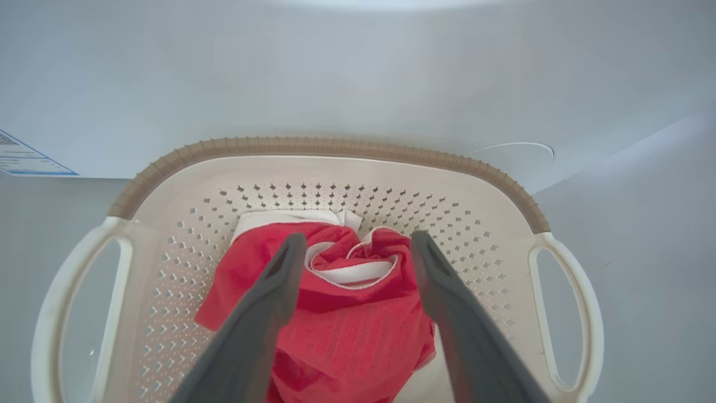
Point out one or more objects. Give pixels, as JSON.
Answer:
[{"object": "red clothes", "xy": [347, 329]}, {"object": "small blue label", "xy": [28, 159]}]

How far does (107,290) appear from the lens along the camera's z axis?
0.229 meters

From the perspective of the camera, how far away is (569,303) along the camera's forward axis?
0.396 metres

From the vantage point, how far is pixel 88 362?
20.6cm
